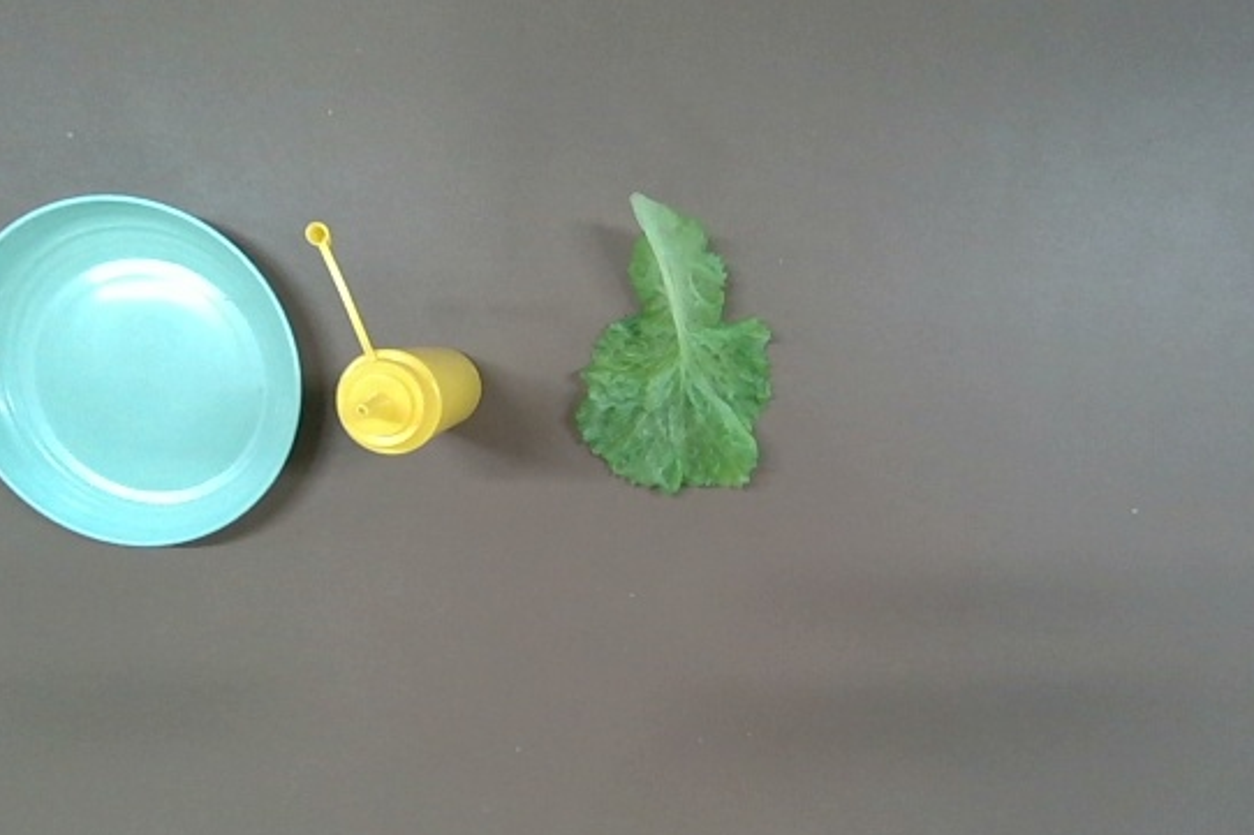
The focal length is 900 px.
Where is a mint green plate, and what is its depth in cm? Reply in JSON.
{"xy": [121, 366], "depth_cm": 52.6}
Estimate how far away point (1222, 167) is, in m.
0.520
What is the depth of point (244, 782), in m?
0.591
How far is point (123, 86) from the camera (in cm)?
49.9
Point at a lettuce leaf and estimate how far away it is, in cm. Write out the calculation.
Location: (679, 378)
Edges: (649, 487), (716, 256)
Size in pixels = √((716 − 649)² + (487 − 256)²) = 241 px
True size ≈ 13.9 cm
Distance from the camera = focal length × true size ÷ size in pixels = 900 × 13.9 ÷ 241 = 51.9 cm
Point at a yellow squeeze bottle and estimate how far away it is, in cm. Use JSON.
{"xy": [410, 398], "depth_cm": 39.3}
